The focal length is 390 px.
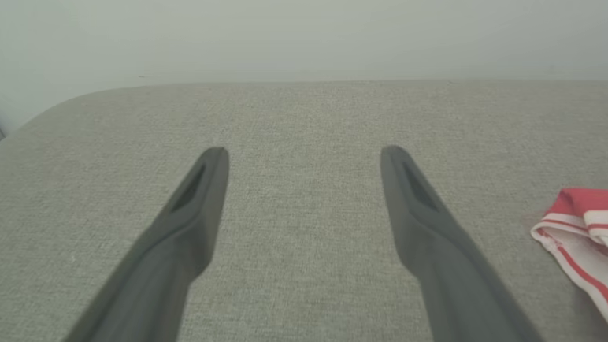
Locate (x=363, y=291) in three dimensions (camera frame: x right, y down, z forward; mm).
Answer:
(31, 62, 207)

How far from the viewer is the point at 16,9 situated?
596 mm

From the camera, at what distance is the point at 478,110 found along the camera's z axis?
1.109 ft

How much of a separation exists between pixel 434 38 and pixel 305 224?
1.348 ft

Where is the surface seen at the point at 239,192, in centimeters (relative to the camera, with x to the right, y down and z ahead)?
(-4.5, 1.5, 27.3)

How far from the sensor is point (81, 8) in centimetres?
58.0

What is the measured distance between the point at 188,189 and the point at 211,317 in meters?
0.135

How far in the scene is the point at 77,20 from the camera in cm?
59.5

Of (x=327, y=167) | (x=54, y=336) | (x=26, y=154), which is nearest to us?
(x=54, y=336)

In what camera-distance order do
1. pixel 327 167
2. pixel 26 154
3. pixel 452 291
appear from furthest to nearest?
1. pixel 26 154
2. pixel 327 167
3. pixel 452 291

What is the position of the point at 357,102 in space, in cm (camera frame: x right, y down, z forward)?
(5.1, -6.6, 37.1)

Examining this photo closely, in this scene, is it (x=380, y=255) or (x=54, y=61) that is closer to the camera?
(x=380, y=255)

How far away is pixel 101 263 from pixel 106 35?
1.625 feet

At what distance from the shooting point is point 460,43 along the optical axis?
0.535 m

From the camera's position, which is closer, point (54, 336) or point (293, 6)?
point (54, 336)

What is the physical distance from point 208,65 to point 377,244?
1.579 ft

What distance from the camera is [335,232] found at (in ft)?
0.781

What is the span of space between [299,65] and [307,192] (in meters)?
0.370

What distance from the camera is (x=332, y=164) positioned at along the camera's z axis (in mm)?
288

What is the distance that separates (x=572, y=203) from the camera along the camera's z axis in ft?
0.700

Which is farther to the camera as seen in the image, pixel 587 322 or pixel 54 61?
pixel 54 61

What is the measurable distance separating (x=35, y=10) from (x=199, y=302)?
624mm

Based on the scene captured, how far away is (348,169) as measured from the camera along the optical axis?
28.2 cm
